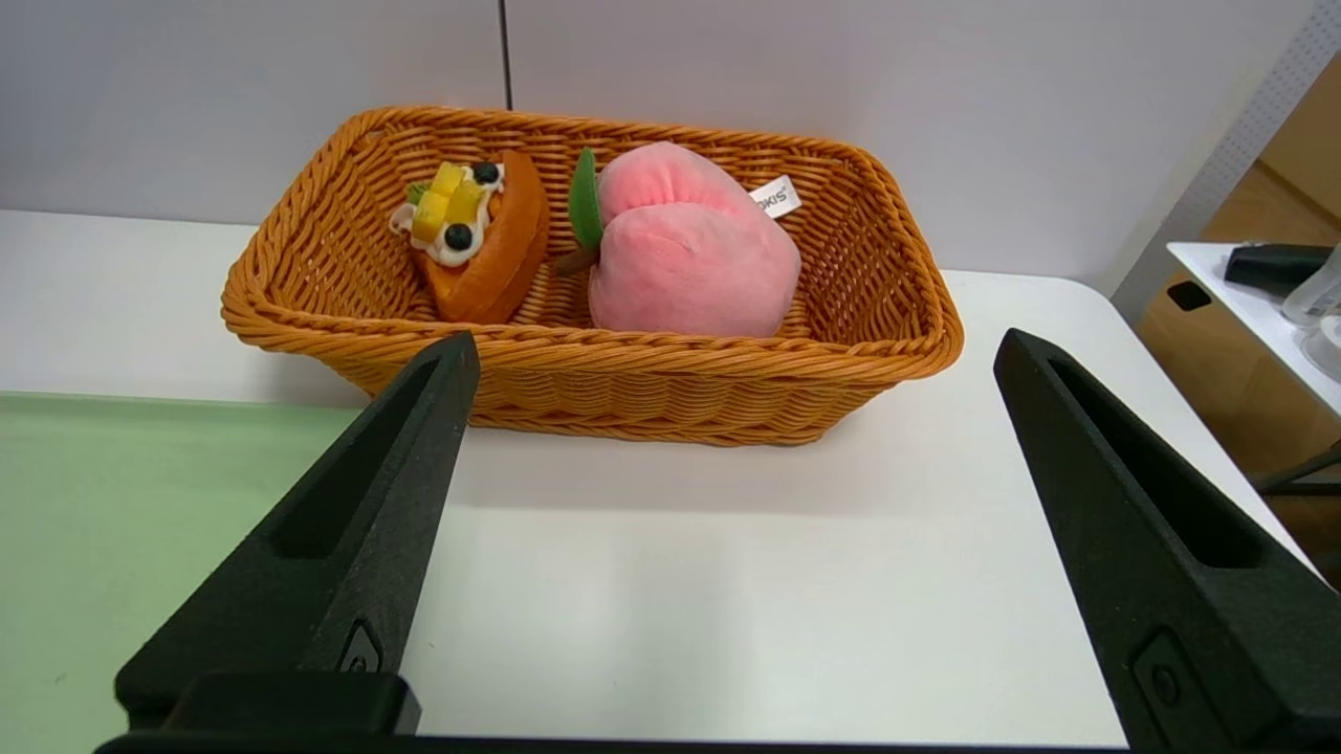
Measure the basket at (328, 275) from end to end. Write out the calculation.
Real size ~ 29.1 cm
Edges: (246, 248), (953, 307)
Apparent size = sqrt((953 - 246)**2 + (307 - 248)**2) = 709 px
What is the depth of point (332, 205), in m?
0.322
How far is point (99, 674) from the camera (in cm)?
23.4
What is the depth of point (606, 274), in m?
0.298
